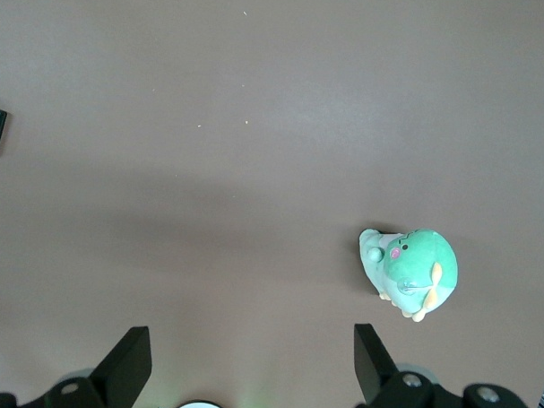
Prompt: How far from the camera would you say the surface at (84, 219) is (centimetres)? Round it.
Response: 64 cm

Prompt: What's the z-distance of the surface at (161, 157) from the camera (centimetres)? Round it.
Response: 62 cm

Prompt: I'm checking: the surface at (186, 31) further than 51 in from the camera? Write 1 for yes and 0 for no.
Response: 0

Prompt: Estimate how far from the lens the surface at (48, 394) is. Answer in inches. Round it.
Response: 4 in

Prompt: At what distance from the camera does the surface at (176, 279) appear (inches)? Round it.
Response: 26 in

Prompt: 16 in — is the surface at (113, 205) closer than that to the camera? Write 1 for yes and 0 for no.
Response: 0

